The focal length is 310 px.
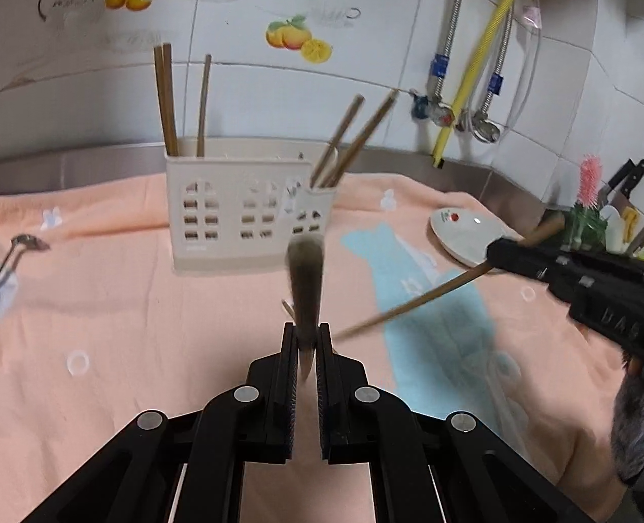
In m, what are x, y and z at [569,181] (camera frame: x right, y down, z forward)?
(0.560, -0.174, 0.524)

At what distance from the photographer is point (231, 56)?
0.338 m

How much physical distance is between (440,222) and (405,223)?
69 mm

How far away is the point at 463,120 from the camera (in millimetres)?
523

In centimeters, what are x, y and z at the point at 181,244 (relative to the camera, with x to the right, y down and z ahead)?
(-15.3, -1.8, 31.8)

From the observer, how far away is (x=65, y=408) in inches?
6.86

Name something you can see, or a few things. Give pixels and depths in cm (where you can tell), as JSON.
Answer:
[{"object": "white dish", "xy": [466, 235], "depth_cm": 55.1}, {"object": "wooden chopstick", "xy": [304, 281]}, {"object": "cream utensil holder", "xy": [247, 215], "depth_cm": 32.2}, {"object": "peach towel", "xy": [101, 333], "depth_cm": 24.4}]

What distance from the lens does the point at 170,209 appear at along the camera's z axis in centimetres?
28.9

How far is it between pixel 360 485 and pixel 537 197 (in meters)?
0.638

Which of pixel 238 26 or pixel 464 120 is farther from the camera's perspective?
pixel 464 120

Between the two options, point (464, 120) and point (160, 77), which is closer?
point (160, 77)

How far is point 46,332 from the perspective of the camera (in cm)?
21.5

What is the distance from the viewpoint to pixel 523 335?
0.368 meters

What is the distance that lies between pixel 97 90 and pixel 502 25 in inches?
26.81

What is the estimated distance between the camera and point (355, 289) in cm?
38.5

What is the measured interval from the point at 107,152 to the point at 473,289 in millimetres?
557

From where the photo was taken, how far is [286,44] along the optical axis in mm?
353

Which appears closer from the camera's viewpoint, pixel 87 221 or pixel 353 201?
pixel 87 221
